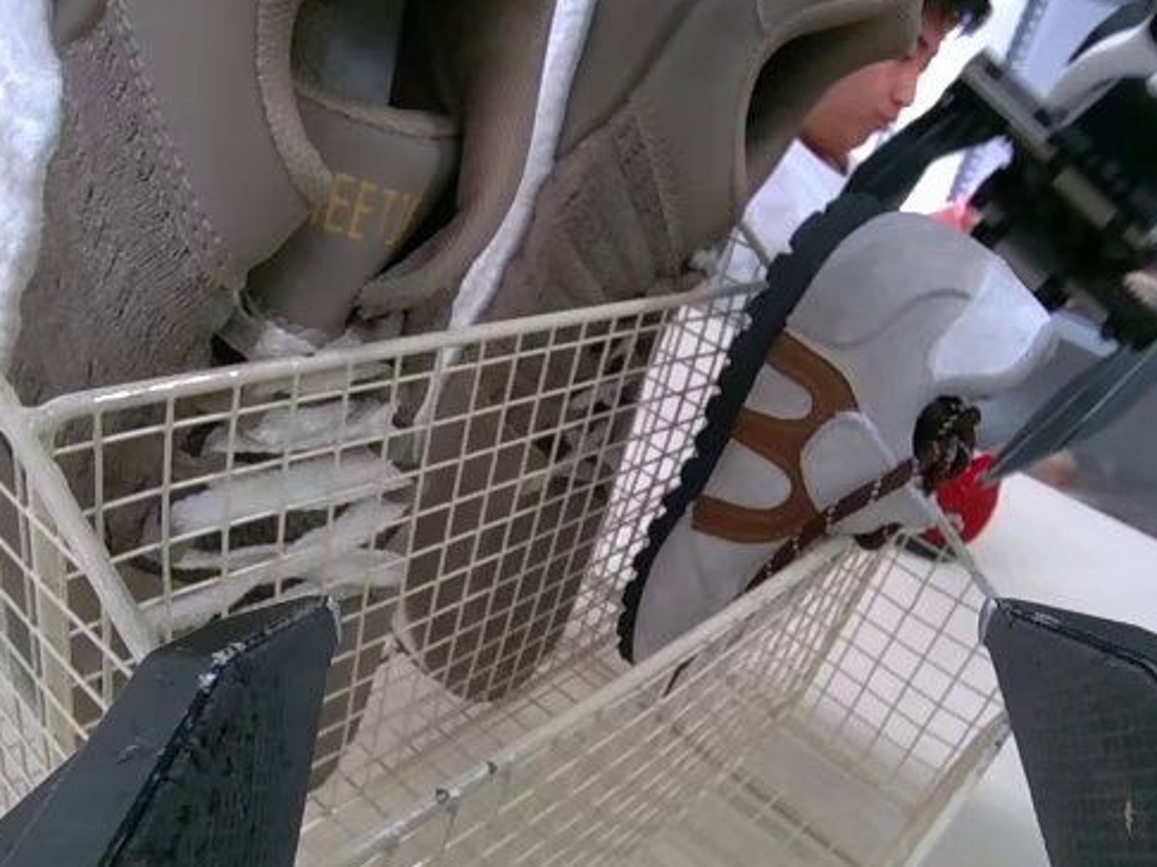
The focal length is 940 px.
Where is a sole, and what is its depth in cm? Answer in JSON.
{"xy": [820, 234], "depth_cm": 23.7}
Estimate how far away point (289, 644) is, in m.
0.086
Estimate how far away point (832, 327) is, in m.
0.236
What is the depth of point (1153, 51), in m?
0.248
